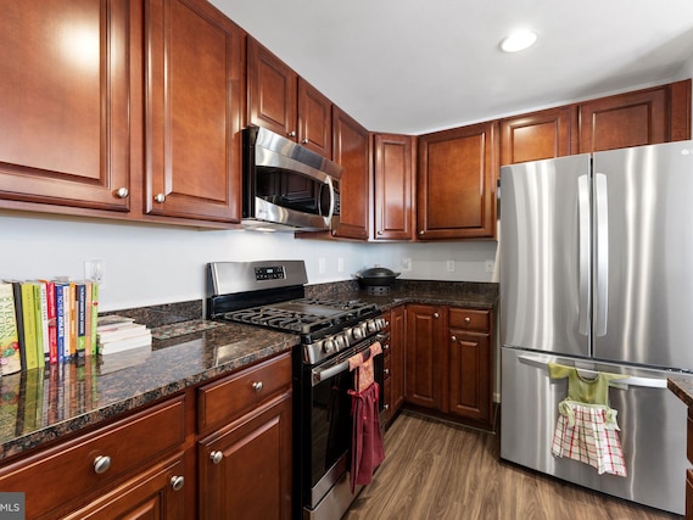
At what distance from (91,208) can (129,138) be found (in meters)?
0.27

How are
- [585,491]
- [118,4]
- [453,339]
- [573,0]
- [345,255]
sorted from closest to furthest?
[118,4]
[573,0]
[585,491]
[453,339]
[345,255]

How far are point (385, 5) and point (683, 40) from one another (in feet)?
5.27

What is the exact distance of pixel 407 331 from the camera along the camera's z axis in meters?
2.61

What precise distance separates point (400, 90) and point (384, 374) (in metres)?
1.89

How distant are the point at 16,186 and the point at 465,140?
2.70 meters

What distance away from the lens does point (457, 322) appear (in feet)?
8.02

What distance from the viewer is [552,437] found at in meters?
1.91

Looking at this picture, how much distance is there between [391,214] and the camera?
282 cm

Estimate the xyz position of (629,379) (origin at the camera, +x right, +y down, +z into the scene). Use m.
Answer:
(1.44, 0.61, 1.73)

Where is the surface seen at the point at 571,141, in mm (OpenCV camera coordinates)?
(1537, -811, 2302)

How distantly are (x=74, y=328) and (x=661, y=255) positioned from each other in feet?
8.33

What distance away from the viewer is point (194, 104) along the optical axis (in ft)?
4.19

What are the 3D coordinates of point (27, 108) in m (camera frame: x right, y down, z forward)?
(-0.87, -0.41, 0.84)

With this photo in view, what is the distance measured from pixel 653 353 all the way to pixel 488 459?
3.64ft

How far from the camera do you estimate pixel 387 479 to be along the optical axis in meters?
1.92

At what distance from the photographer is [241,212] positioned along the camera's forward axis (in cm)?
151

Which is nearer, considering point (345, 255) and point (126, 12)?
point (126, 12)

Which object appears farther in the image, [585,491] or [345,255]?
[345,255]

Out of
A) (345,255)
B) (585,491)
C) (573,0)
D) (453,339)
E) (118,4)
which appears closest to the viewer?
(118,4)

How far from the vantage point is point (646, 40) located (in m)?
1.75

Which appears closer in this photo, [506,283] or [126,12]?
[126,12]

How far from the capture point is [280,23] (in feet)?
4.99
